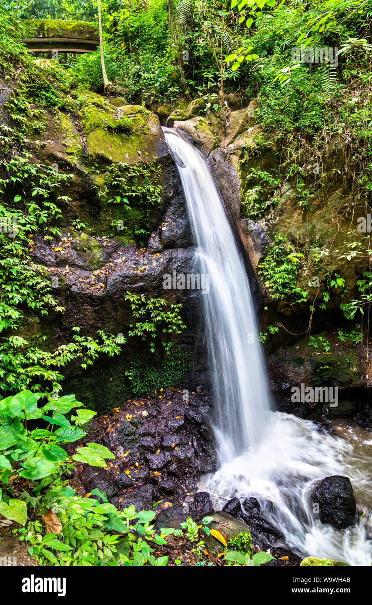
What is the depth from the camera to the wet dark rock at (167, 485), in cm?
399.6
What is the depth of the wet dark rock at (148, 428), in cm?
474.2
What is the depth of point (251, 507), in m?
3.818
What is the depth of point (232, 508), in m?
3.742
